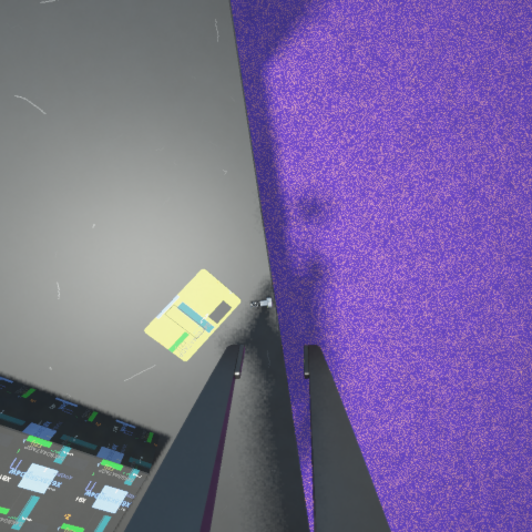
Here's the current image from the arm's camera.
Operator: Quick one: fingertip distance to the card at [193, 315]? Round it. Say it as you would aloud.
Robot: Nineteen centimetres.
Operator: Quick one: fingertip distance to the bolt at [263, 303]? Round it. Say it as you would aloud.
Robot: Eighteen centimetres.
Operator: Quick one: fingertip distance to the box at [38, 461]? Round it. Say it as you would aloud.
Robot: Twenty-four centimetres.
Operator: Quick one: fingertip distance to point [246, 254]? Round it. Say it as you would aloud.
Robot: Nineteen centimetres.
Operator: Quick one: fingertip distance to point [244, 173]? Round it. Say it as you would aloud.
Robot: Twenty-two centimetres.
